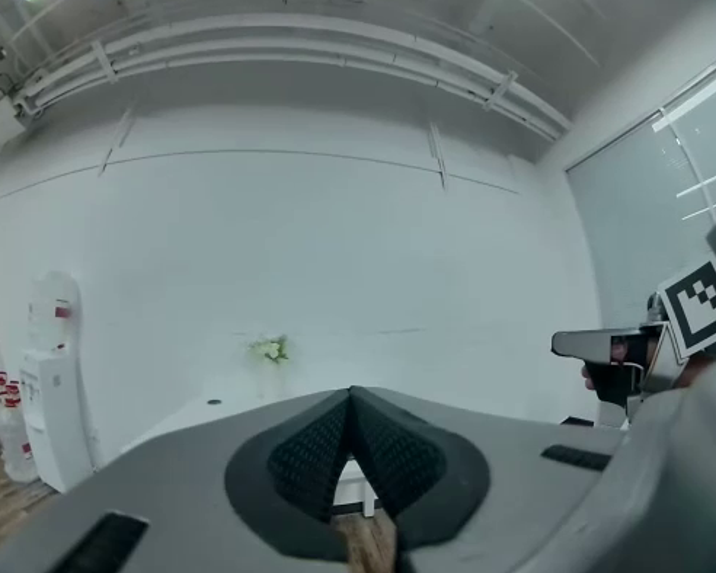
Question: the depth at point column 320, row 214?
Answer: 1.199 metres

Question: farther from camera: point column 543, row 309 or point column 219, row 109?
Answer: point column 543, row 309

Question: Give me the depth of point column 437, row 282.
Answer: 1.301 metres

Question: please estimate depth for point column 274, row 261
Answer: 1.099 metres

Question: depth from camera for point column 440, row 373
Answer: 1.211 metres

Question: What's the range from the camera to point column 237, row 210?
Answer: 1.092 metres

